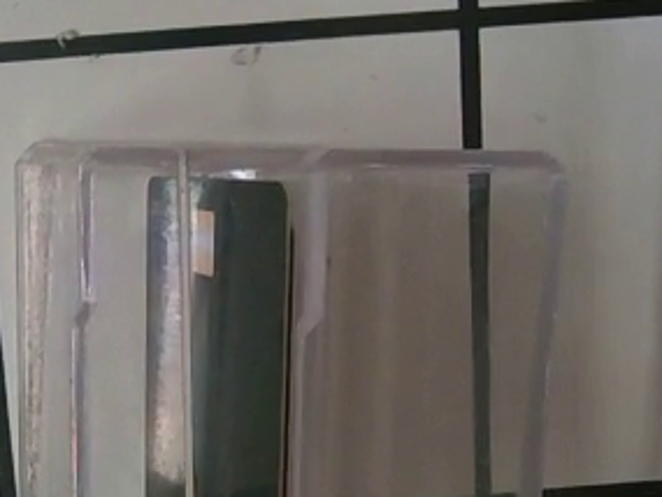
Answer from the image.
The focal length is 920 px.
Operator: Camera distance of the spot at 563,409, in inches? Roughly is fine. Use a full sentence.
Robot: The spot at 563,409 lies at roughly 8in from the camera.
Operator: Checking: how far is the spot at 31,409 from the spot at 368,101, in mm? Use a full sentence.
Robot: The spot at 31,409 and the spot at 368,101 sit about 93mm from each other.
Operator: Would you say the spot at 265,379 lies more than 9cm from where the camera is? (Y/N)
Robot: Y
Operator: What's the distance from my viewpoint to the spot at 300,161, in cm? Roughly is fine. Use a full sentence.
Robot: The spot at 300,161 sits 19cm from the camera.
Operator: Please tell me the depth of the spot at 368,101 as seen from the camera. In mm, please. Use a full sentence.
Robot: The depth of the spot at 368,101 is 188mm.
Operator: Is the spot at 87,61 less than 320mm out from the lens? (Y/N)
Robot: Y
